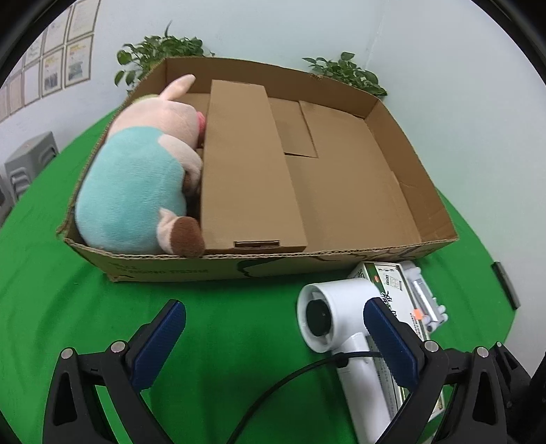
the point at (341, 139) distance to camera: 0.42 meters
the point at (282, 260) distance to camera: 0.18 meters
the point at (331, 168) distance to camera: 0.36 meters
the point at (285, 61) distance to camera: 1.06 meters
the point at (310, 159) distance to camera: 0.35 meters
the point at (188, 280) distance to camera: 0.20 meters
